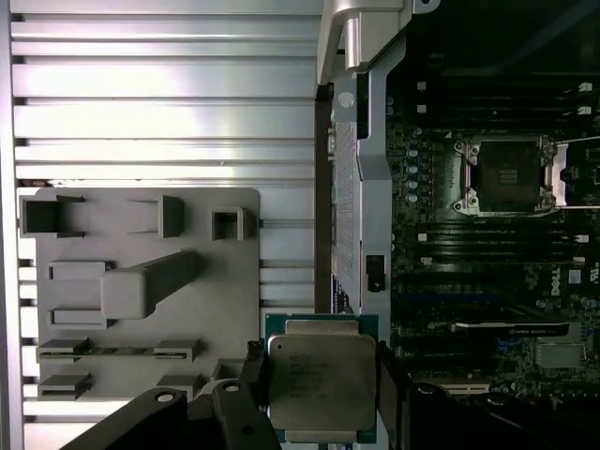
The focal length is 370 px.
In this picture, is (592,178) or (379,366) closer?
(379,366)

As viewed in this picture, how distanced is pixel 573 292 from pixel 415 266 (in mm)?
155

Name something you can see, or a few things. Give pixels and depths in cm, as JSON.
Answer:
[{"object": "cpu", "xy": [321, 380], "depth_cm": 14.3}]

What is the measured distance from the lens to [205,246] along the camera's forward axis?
1.186 ft

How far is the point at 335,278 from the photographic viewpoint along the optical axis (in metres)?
0.351

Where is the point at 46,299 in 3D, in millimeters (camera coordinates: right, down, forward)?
(-248, 66, 361)

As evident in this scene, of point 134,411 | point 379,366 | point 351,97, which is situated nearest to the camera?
point 134,411

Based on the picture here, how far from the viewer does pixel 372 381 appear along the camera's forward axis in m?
0.143

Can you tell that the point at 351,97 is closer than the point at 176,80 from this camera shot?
Yes

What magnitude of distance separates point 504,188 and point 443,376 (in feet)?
0.609

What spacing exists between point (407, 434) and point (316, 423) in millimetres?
52

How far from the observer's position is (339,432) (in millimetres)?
143

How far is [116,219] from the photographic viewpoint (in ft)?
1.177

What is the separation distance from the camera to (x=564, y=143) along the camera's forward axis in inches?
12.94

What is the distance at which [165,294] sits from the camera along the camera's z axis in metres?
0.274

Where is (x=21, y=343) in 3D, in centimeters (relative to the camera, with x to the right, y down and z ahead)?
(-28.0, 11.3, 37.1)

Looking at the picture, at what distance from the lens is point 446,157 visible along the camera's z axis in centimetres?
34.3

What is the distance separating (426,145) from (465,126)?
1.61 inches
